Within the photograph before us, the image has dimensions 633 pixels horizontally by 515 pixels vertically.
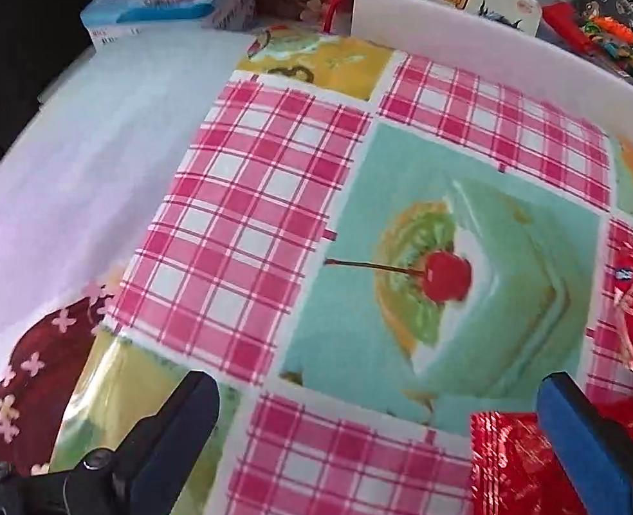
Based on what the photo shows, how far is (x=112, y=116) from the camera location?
7.70 inches

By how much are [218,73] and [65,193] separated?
0.338 ft

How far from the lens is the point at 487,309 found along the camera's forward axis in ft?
0.470

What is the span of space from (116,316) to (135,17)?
0.265m

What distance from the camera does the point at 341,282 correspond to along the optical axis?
14.7 centimetres

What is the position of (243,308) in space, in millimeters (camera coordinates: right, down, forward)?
(-27, 18, 144)

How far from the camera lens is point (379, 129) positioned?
168 millimetres

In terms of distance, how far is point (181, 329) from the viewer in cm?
14.1

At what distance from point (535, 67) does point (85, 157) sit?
265mm

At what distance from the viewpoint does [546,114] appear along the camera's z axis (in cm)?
17.8

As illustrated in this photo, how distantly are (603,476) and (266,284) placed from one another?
0.408 ft

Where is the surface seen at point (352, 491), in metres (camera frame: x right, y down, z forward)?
(0.010, 0.081, 0.121)

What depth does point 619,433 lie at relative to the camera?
65 mm

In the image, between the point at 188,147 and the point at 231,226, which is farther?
the point at 188,147

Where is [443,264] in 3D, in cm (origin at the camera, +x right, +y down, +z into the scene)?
(5.0, 0.3, 14.9)

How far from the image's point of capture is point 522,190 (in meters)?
0.159

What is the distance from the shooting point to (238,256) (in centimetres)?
15.0

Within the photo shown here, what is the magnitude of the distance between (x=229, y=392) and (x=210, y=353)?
15 millimetres

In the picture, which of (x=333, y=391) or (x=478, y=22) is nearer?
(x=333, y=391)

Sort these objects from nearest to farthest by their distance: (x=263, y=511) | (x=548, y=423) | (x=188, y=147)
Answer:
(x=548, y=423) < (x=263, y=511) < (x=188, y=147)

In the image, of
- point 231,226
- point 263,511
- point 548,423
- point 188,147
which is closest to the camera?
point 548,423

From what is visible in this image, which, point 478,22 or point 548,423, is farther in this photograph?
point 478,22

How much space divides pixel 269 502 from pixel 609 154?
0.770ft
